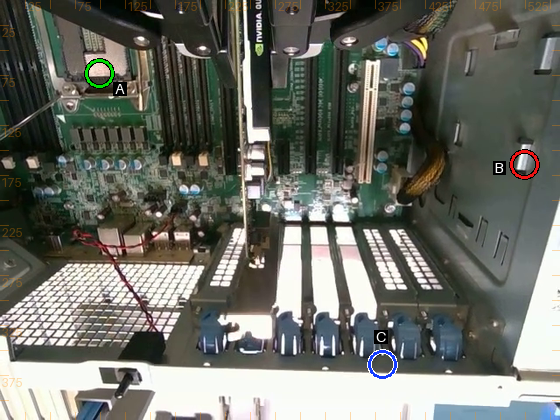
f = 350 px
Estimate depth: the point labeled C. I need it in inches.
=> 6.5 inches
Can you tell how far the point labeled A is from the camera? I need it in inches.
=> 9.9 inches
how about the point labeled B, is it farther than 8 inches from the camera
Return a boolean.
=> false
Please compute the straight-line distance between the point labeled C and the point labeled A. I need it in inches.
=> 10.5 inches
